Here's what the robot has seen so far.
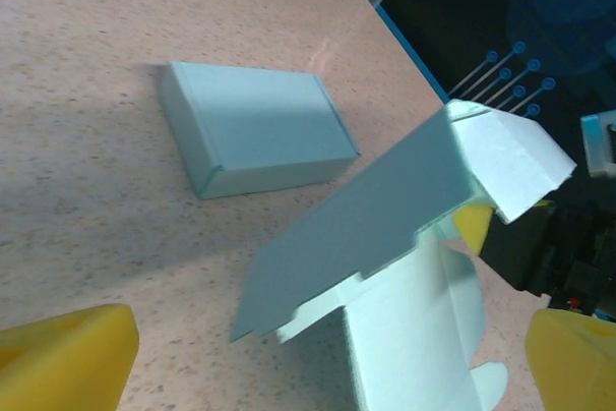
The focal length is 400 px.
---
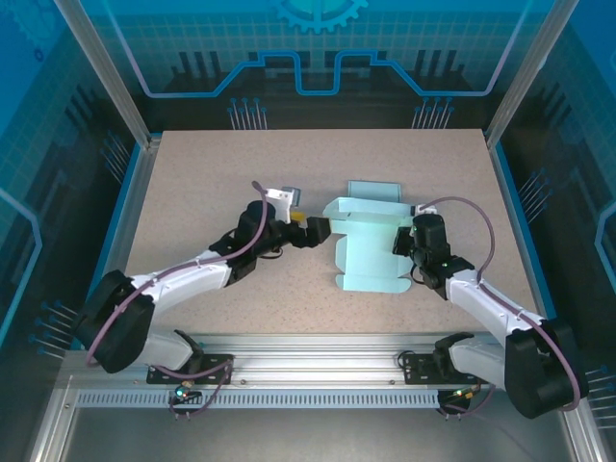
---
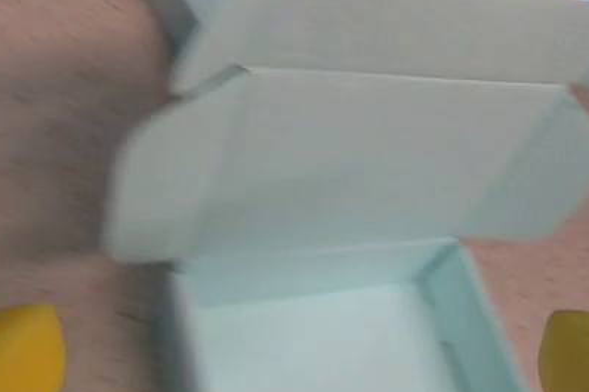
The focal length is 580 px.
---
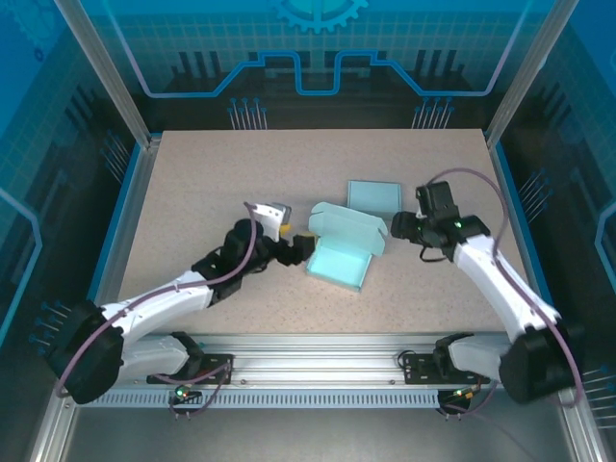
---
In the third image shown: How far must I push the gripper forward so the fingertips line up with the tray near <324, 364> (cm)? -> 12 centimeters
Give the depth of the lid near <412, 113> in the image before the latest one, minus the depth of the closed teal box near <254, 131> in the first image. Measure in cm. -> -10 centimeters
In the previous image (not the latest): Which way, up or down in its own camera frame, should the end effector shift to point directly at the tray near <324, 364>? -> down
